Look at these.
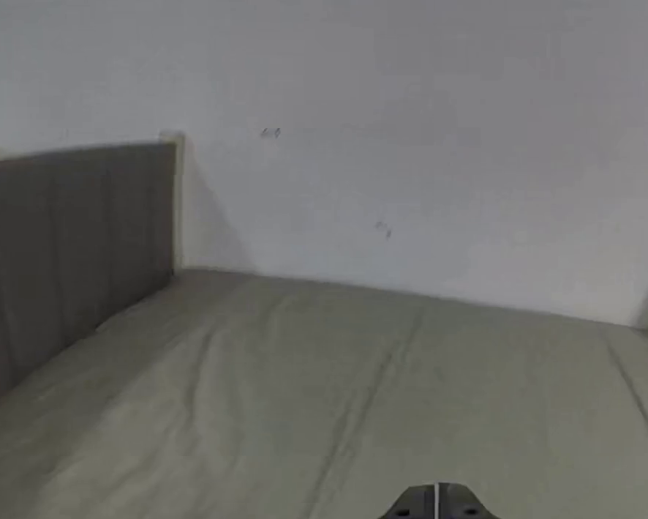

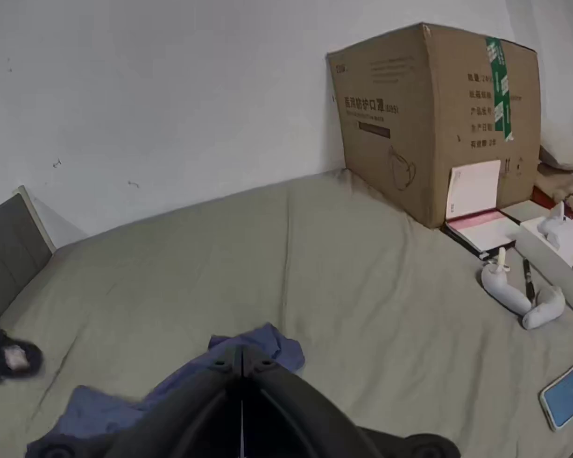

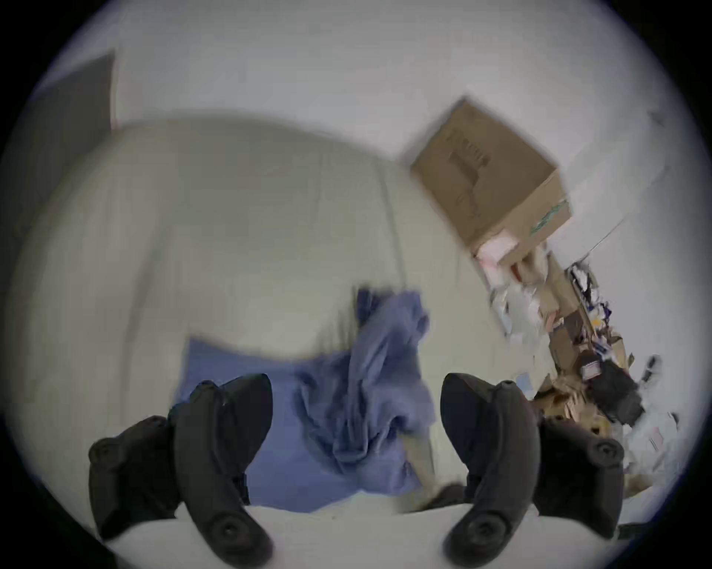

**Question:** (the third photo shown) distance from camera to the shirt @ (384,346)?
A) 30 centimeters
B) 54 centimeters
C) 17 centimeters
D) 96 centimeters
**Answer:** A

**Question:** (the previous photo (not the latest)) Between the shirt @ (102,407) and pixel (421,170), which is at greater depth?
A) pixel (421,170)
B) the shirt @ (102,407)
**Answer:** A

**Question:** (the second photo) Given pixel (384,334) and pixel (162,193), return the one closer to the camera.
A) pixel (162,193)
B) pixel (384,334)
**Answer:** B

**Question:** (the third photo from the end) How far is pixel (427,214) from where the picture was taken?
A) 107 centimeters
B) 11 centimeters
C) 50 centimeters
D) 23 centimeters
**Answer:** A

